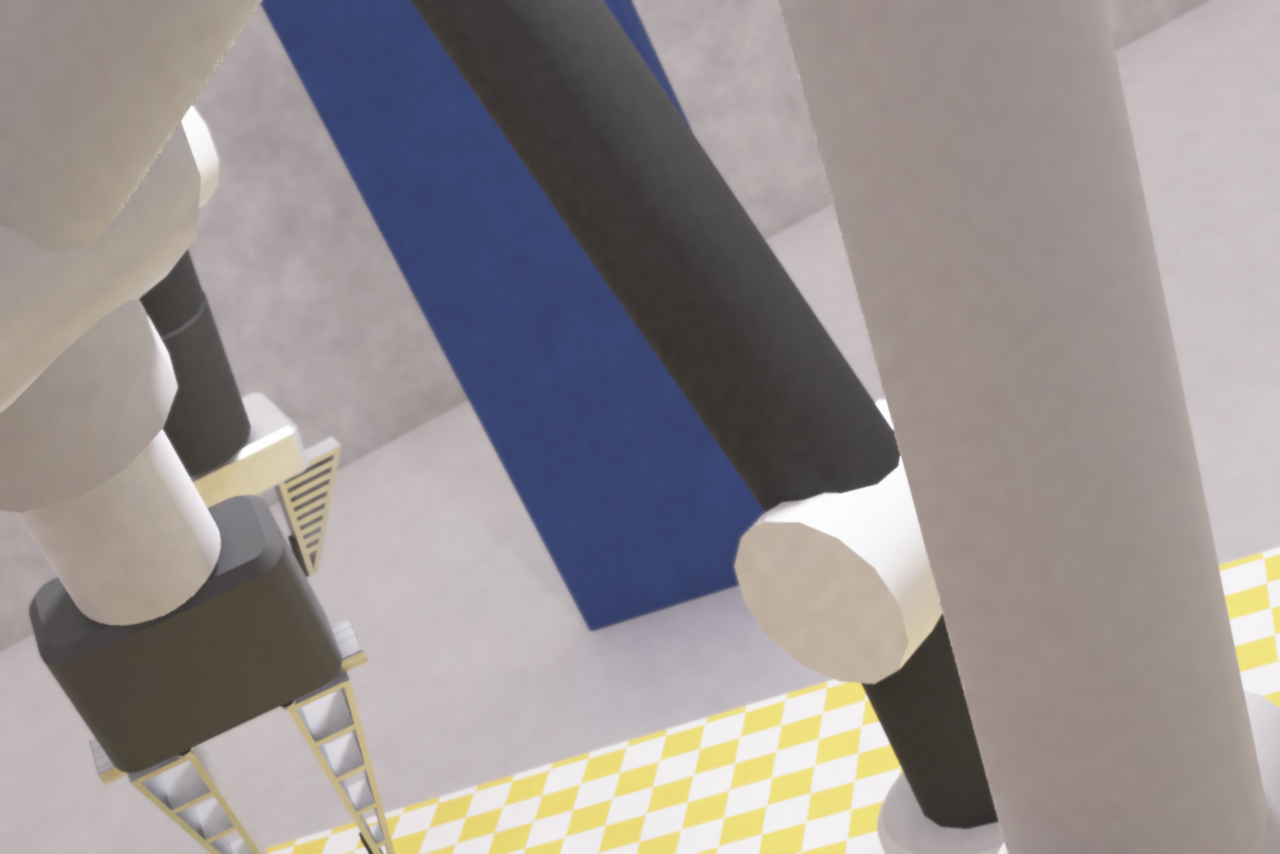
the depth at the spot at (x=237, y=649) (centimetres)? 70.5
Check: the spot at (x=545, y=207) nearer than 400 cm to camera? Yes.
Nearer to camera: the spot at (x=554, y=60), or the spot at (x=541, y=298)? spot at (x=554, y=60)
Depth check: is the spot at (x=1230, y=604) in front of the spot at (x=995, y=839) from the camera's point of view? No.
